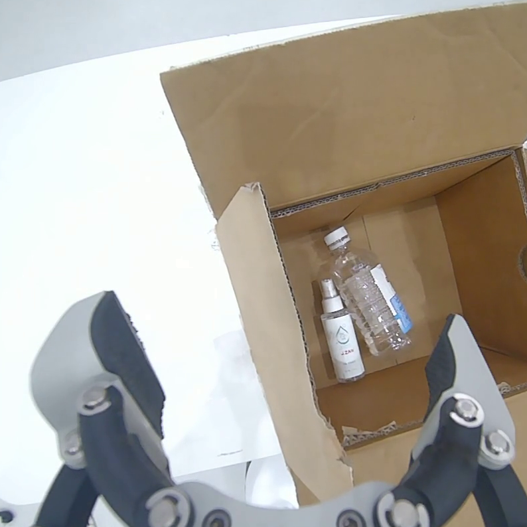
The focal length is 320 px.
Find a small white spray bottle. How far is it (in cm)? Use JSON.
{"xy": [340, 340], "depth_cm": 41.6}
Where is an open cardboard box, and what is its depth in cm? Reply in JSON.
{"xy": [372, 109], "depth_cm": 23.1}
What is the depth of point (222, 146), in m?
0.225
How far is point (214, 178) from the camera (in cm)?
24.4
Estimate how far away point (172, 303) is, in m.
0.439
